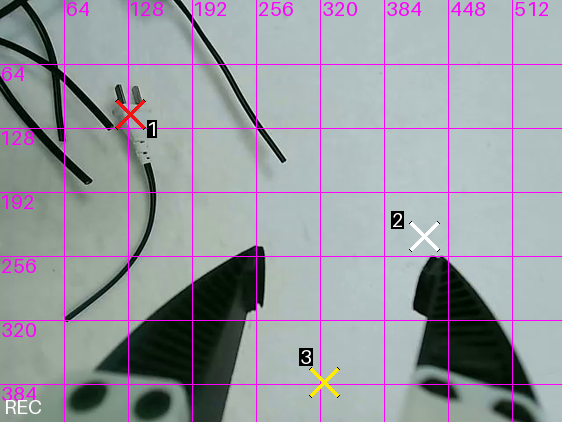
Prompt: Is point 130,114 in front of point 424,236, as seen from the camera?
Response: Yes.

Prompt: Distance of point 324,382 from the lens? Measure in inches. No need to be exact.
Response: It's 12 inches away.

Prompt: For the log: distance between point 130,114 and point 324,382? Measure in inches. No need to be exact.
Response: Close to 9 inches.

